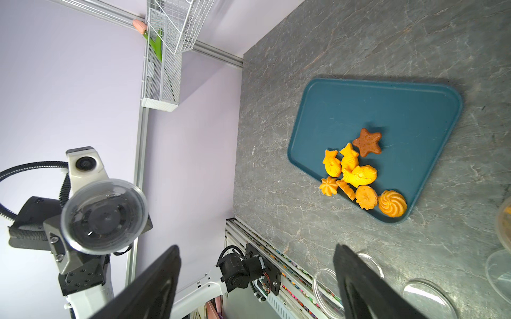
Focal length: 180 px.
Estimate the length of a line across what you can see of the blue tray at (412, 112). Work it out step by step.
Physical size ≈ 31.2 cm
Edge pixels: (302, 96), (435, 163)
Size in the image = √((435 - 302)² + (163 - 96)²) = 149 px
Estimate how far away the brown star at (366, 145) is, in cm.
32.4
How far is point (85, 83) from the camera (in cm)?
58.5
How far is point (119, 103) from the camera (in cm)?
62.9
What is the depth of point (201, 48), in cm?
75.5
